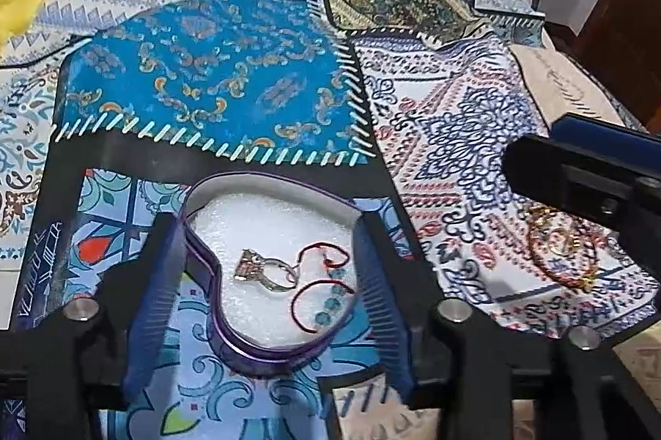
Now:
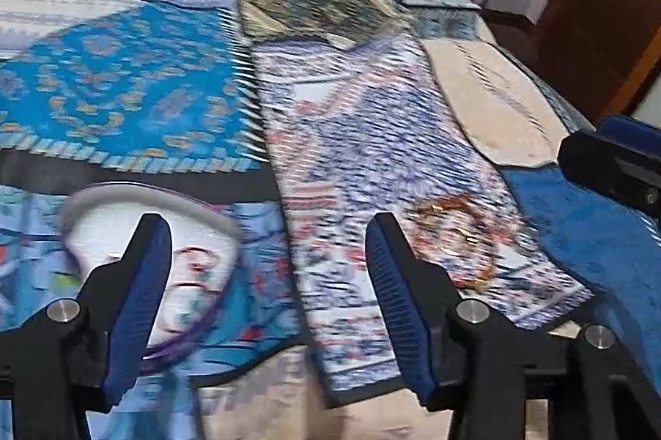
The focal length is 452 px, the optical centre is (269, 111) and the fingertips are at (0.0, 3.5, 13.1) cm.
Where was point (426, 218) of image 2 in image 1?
[537, 219]
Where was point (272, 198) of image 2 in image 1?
[389, 195]
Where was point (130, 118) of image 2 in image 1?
[235, 105]
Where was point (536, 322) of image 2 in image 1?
[633, 319]
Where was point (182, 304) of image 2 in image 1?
[316, 302]
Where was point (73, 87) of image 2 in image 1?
[174, 69]
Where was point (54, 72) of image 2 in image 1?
[152, 51]
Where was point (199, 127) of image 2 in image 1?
[308, 117]
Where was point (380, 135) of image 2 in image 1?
[489, 136]
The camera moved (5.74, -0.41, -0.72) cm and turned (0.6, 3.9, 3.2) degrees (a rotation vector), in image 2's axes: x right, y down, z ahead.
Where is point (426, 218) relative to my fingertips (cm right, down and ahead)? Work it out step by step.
In image 1: (537, 219)
Lens distortion: too large to triangulate
Depth ≈ 25.5 cm
Right of the camera ≈ 9.5 cm
Down from the camera ≈ 6.5 cm
From the fingertips = (right, down, depth) - fingertips = (9.5, 6.5, 25.5) - (0.0, 3.5, 13.1) = (9.5, 3.0, 12.4) cm
Is that point where the fingertips would close? no
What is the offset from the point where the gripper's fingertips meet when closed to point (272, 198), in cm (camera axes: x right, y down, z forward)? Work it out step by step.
In image 1: (389, 195)
Lens distortion: small
Without the rotation = (389, 195) rotated by (-0.6, -3.9, -3.2) degrees = (361, 193)
Disparity in x = 361 - 272 = 89 px
Pixels from centre = 361 - 269 = 92 px
Depth = (focal length · move right - pixels from centre · move ahead) / disparity = (452 · 5.74 - 92 · (-0.72)) / 89 = (2594.48 - (-66.24)) / 89 = 2660.72 / 89 = 29.9 cm
Right of the camera = (x - centre x) · depth / focal length = (272 - 269) · 29.9 / 452 = 0.2 cm
Down from the camera = (y - centre y) · depth / focal length = (198 - 111) · 29.9 / 452 = 5.8 cm
From the fingertips = (right, down, depth) - fingertips = (0.2, 5.8, 29.9) - (0.0, 3.5, 13.1) = (0.2, 2.3, 16.8) cm
Is that point where the fingertips would close? no
